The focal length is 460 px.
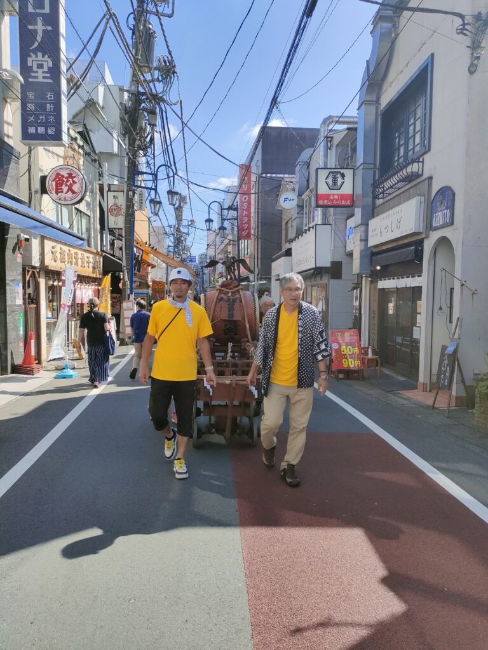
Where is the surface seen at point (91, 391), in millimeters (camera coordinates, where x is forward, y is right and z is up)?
(9000, -2979, -1294)

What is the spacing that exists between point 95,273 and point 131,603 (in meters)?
16.7

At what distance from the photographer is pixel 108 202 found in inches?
774

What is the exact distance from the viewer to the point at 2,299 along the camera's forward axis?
10594 mm

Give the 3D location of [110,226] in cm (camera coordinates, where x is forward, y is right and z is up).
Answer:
(1991, -577, 426)

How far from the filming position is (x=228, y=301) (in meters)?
6.22

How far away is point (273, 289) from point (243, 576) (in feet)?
93.8

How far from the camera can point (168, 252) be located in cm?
6153

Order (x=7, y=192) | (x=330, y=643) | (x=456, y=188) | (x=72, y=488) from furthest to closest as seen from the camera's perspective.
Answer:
(x=7, y=192), (x=456, y=188), (x=72, y=488), (x=330, y=643)

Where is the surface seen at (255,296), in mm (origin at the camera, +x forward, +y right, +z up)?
(6359, 153, 398)

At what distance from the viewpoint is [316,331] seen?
174 inches

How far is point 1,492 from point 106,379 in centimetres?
544

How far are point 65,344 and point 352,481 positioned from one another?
405 inches

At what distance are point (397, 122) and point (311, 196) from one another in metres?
9.19

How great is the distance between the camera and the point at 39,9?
9953 mm

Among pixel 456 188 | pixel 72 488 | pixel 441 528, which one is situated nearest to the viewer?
pixel 441 528

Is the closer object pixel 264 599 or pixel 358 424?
pixel 264 599

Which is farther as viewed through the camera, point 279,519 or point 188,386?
point 188,386

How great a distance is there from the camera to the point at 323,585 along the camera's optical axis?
9.59 ft

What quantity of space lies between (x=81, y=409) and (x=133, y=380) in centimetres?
267

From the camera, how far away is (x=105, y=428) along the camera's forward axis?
6.37 meters

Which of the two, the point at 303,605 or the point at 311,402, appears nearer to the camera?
the point at 303,605

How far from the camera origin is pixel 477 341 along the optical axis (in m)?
8.15
